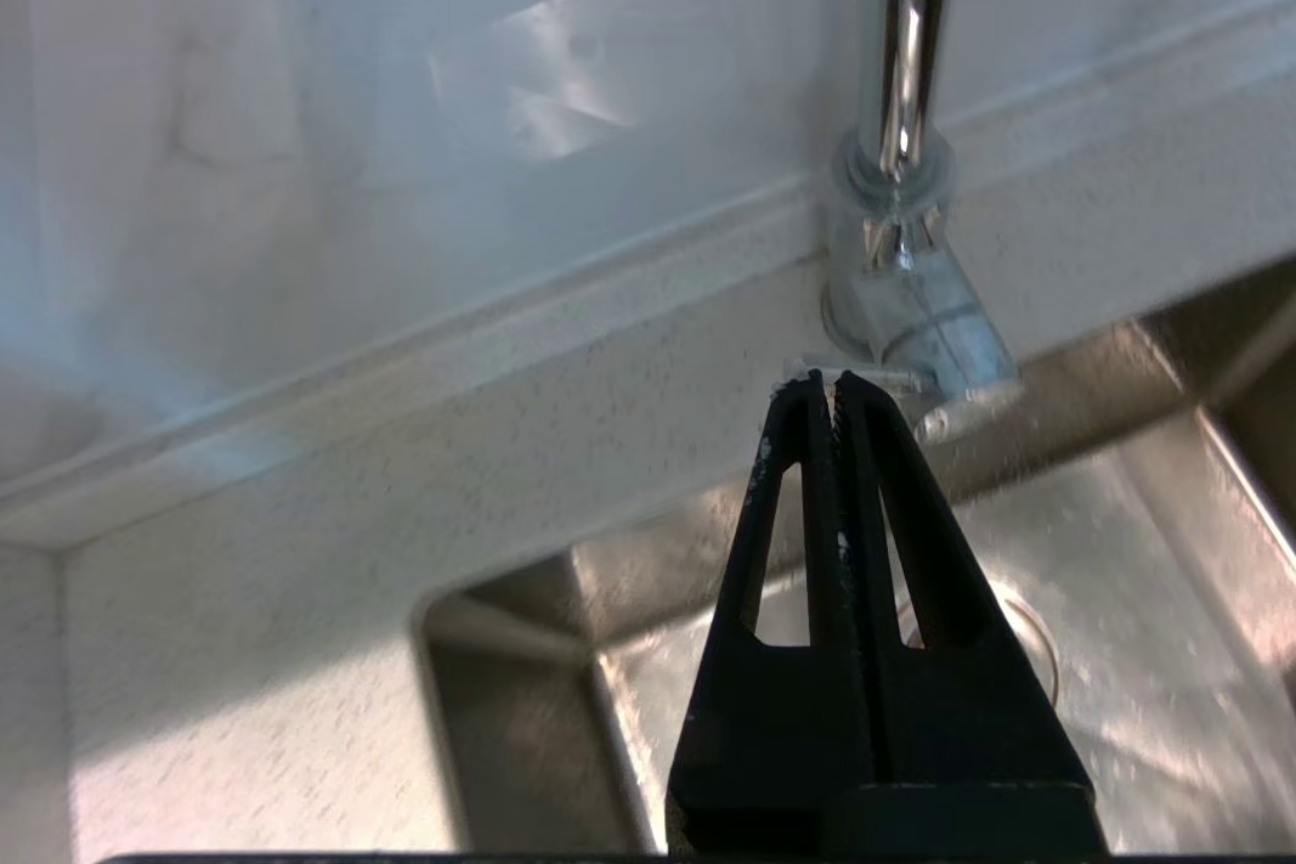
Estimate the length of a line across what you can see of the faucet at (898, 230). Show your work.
Physical span ≈ 12.9 cm
Edge pixels: (863, 50), (933, 410)
Span in the image = √((933 - 863)² + (410 - 50)²) = 367 px
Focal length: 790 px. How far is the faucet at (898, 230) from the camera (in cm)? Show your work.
Distance = focal length × physical span / span in the image = 790 × 12.9 / 367 = 27.8 cm
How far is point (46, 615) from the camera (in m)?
0.366
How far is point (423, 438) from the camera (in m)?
0.392
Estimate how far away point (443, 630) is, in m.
0.379
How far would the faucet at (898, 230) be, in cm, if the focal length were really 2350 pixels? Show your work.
Distance = focal length × physical span / span in the image = 2350 × 12.9 / 367 = 82.6 cm
